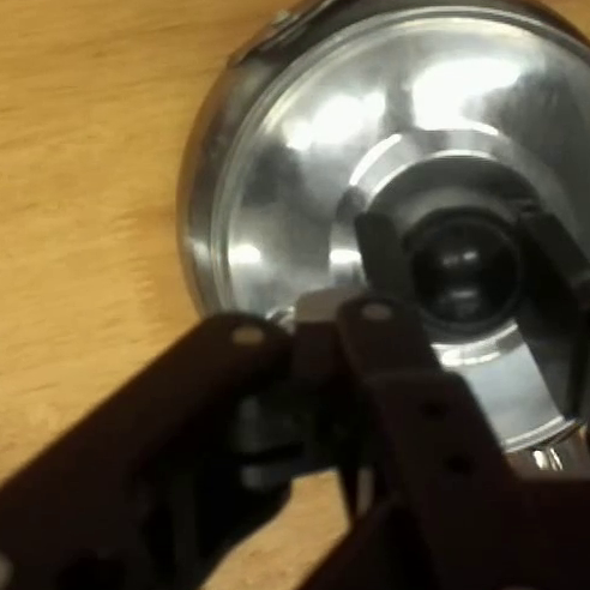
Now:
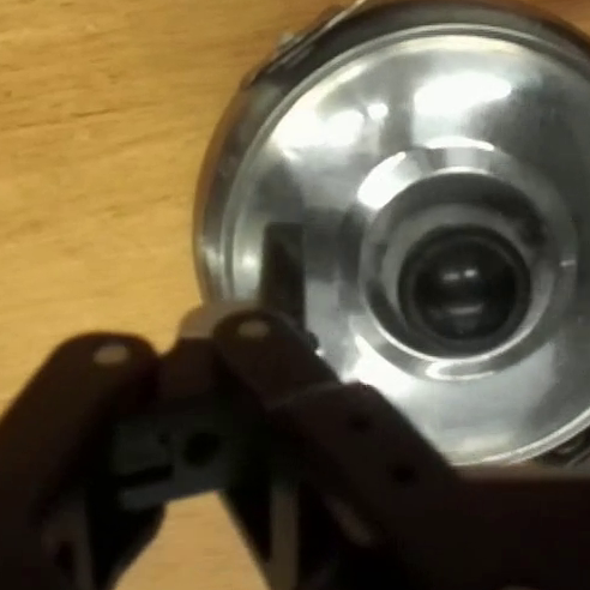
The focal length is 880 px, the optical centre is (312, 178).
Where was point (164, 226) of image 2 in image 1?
[33, 234]
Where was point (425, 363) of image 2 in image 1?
hidden
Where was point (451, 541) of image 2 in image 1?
on the gripper
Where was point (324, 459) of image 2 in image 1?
on the gripper
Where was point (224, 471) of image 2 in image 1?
on the gripper
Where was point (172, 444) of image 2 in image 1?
on the gripper
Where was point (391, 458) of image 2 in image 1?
on the gripper
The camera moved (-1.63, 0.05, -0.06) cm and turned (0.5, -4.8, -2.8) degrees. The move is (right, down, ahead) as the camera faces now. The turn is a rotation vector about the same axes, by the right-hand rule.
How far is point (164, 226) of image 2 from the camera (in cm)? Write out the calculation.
Same point in image 1: (33, 234)
Lens distortion: small
With the camera's turn undone = (33, 234) rotated by (-0.5, 4.8, 2.8) degrees = (110, 229)
Parallax in x = 110 - 164 = -54 px
Pixels from centre = 110 - 312 = -202 px
Depth = (focal length × move right - pixels from centre × move ahead) / parallax = (880 × (-1.63) - (-202) × (-0.06)) / (-54) = (-1434.4 - 12.12) / (-54) = -1446.52 / (-54) = 26.8 cm
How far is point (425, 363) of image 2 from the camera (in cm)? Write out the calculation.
Same point in image 1: hidden, so can't triangulate
Depth ≈ 18.0 cm
